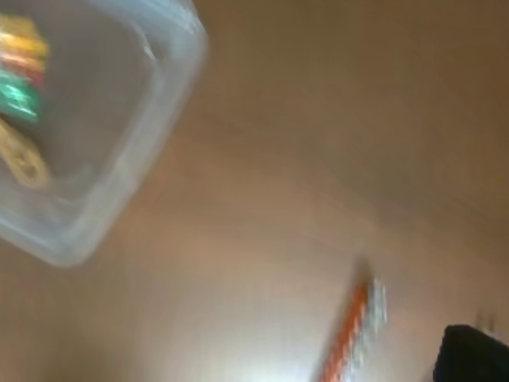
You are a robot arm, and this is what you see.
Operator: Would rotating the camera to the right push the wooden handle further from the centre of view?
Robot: yes
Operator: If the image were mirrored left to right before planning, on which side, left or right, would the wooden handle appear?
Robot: right
